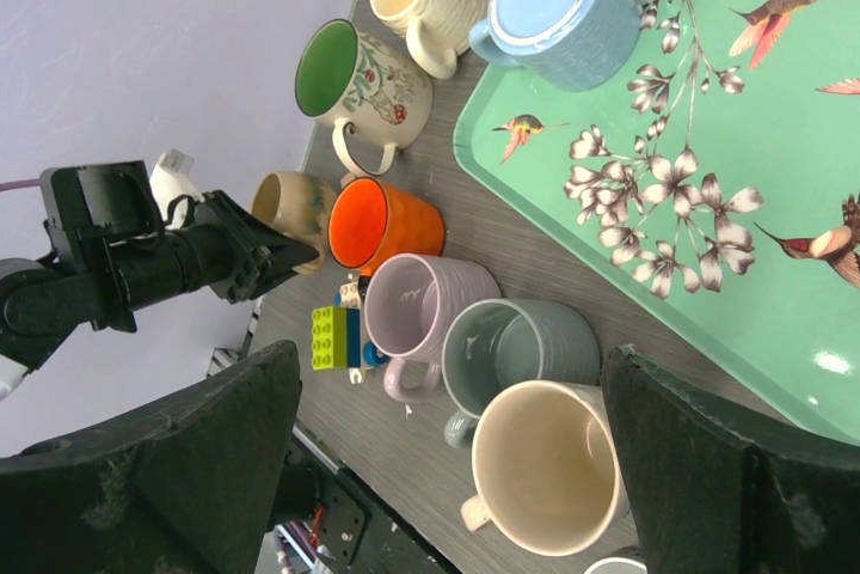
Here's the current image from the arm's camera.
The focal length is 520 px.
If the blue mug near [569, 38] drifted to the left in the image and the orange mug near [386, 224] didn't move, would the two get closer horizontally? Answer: yes
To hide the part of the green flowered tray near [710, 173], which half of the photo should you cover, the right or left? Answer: right
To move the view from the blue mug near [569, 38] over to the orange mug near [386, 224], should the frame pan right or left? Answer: left
